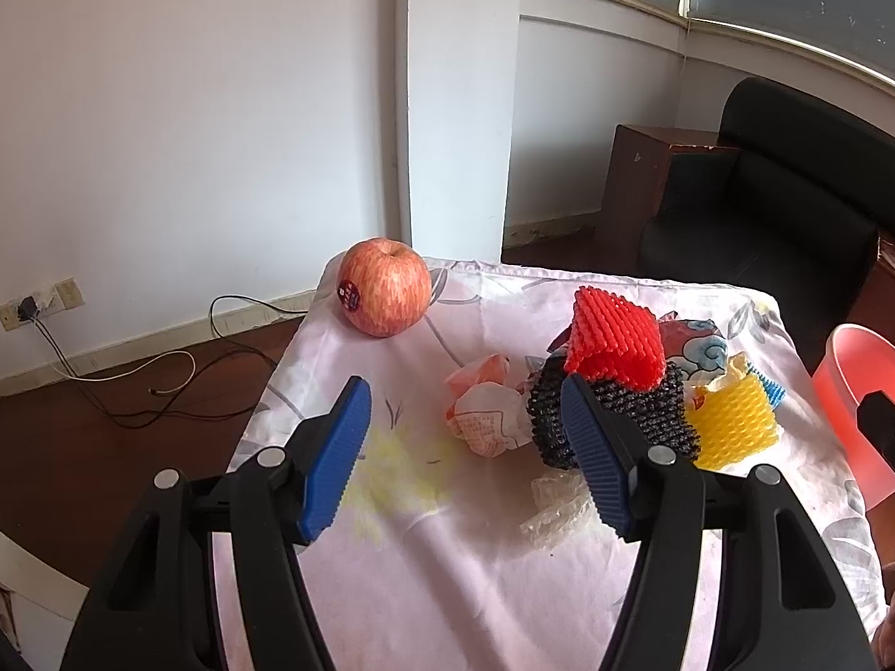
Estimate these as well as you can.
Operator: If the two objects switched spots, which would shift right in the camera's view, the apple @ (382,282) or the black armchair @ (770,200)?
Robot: The apple.
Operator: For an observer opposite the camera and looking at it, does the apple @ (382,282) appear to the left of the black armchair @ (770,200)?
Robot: No.
